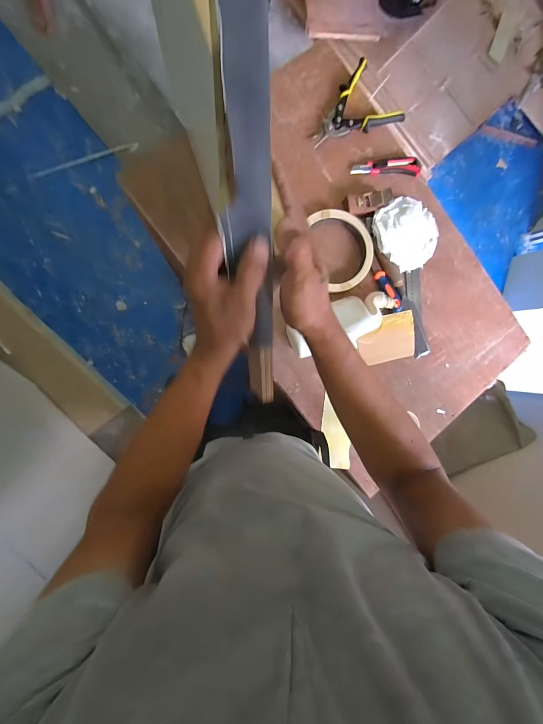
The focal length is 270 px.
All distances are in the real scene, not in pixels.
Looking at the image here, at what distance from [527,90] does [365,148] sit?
175.9 cm

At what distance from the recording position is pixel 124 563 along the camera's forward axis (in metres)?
0.262

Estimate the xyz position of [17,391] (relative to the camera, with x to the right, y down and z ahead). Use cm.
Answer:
(-105.0, 12.3, 113.5)

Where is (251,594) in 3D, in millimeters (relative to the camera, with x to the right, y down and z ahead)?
(-14, 165, 195)

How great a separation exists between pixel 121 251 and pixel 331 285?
1.158 m

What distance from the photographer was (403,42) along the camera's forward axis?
143.3cm

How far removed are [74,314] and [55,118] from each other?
90.4 centimetres

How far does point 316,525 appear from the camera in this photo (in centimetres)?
23.5

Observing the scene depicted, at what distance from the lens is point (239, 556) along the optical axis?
0.762ft

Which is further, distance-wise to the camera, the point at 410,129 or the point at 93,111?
the point at 410,129

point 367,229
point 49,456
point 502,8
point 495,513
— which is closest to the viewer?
point 367,229

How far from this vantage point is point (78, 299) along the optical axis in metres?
1.284

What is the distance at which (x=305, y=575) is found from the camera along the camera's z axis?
20.1cm

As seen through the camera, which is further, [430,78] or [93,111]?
[430,78]

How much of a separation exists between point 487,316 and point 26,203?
1832 mm

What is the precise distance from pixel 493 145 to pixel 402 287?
1.820 metres

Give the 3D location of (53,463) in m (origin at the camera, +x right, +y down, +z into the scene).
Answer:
(-0.937, 0.436, 1.181)

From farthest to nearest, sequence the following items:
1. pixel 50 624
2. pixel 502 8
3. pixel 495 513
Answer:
pixel 502 8 > pixel 495 513 > pixel 50 624

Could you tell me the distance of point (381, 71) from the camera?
4.717 feet

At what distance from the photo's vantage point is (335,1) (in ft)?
4.473

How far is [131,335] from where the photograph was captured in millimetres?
1314

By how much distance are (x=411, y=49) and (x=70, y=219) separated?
1.941 meters

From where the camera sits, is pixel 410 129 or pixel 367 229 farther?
pixel 410 129
